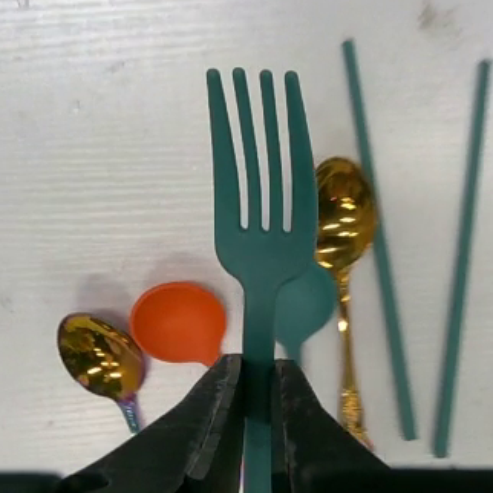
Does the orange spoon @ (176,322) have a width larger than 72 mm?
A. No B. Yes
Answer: A
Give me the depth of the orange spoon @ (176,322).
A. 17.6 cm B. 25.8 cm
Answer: B
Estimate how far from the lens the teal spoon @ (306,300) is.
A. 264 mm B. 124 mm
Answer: A
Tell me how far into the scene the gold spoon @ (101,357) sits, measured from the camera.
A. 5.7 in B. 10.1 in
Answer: B
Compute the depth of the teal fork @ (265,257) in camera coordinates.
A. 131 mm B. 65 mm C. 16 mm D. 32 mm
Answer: A
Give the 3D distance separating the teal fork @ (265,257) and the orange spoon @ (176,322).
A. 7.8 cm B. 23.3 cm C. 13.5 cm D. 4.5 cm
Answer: C
